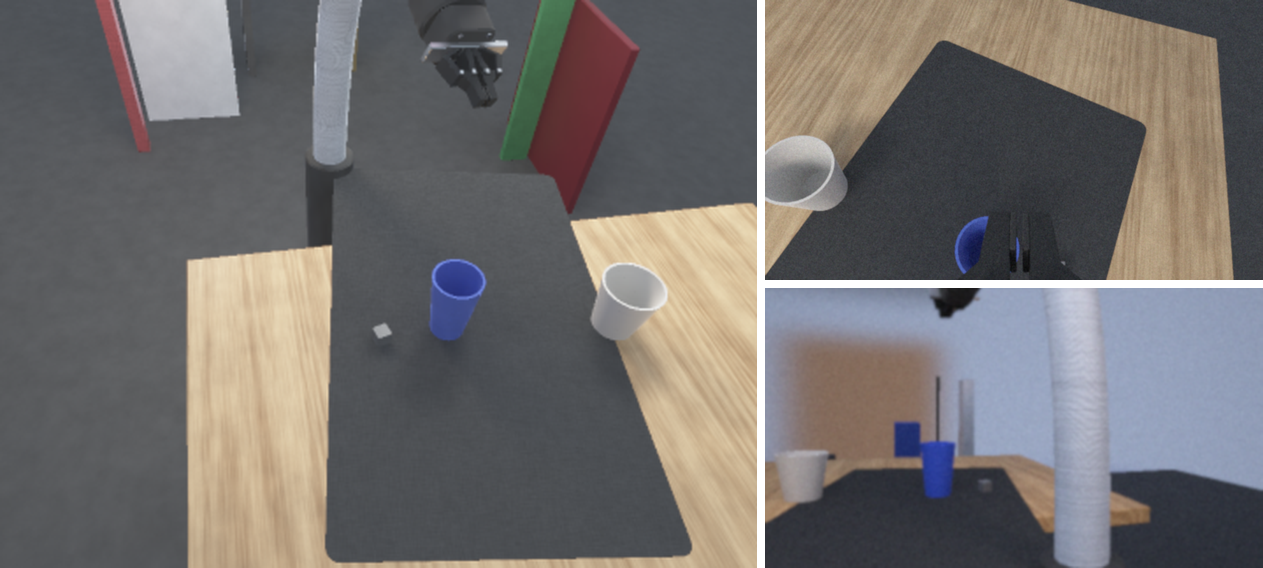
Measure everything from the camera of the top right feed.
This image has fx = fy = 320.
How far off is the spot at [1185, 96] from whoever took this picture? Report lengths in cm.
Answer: 60.6 cm
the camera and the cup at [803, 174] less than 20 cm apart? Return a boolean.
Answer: False
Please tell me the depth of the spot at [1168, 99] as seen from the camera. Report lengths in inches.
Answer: 23.5 in
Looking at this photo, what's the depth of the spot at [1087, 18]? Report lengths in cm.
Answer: 66.7 cm
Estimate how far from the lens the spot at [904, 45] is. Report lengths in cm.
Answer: 58.7 cm
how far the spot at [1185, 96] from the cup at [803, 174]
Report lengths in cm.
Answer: 65.4 cm
